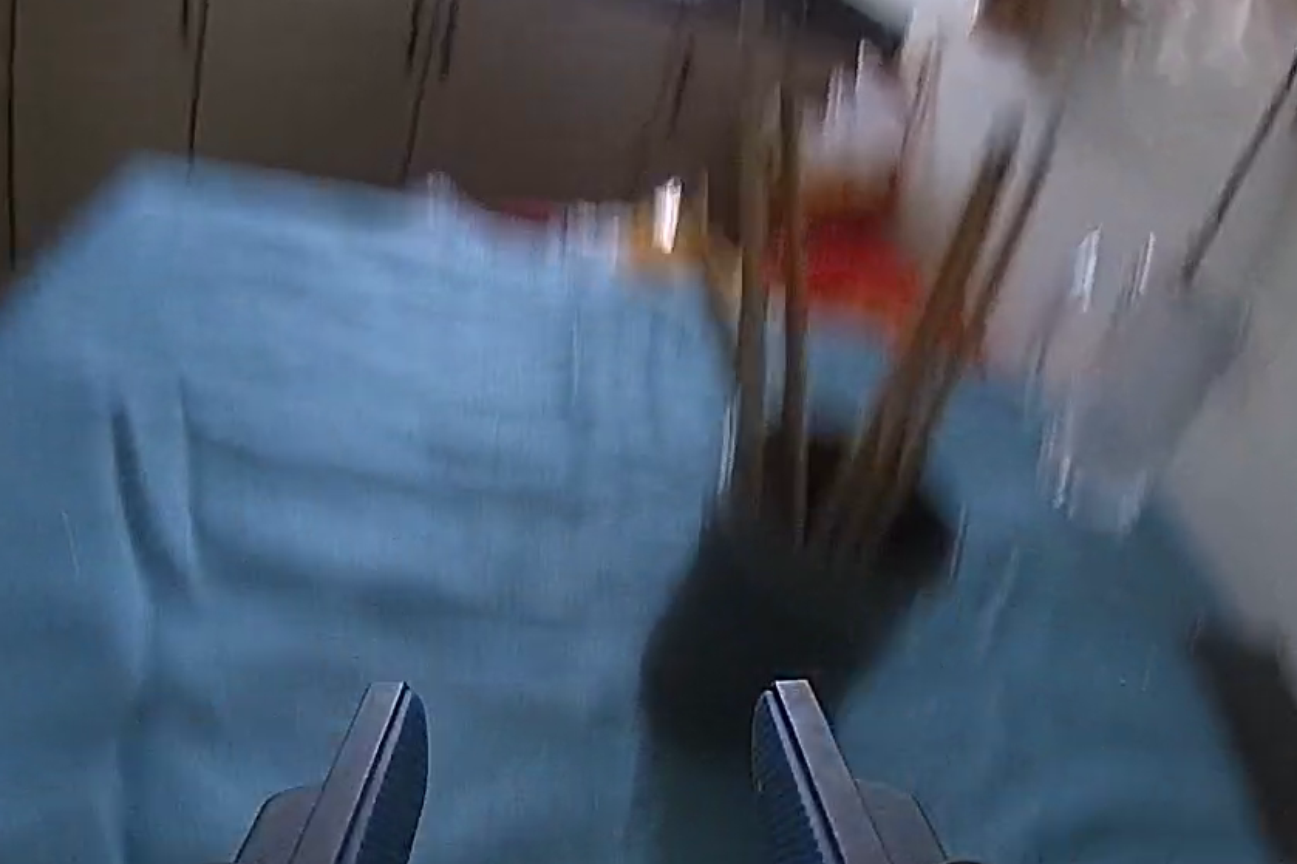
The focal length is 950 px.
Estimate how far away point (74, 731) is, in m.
0.25
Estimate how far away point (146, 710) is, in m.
0.27
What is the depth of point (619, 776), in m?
0.30
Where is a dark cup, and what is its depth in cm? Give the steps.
Location: (758, 614)
Endpoints: (700, 537), (863, 670)
Size in the image = √((863 − 700)² + (670 − 537)²) = 210 px
True size ≈ 6.7 cm
Distance from the camera = focal length × true size / size in the image = 950 × 6.7 / 210 = 30.3 cm
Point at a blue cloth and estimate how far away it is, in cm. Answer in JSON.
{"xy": [277, 445], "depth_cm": 38.3}
